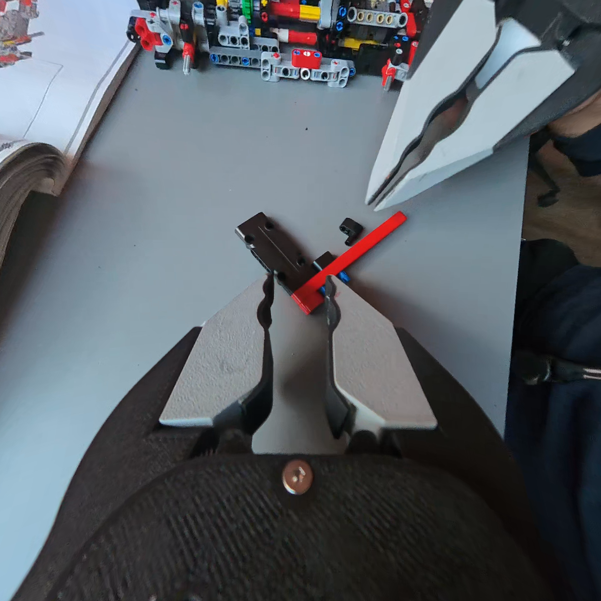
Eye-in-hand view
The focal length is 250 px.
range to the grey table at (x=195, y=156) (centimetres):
18.1
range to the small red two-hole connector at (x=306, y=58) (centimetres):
19.7
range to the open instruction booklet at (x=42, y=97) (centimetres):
17.2
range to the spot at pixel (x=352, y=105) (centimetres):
21.4
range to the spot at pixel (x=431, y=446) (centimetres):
5.9
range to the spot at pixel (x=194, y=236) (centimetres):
16.4
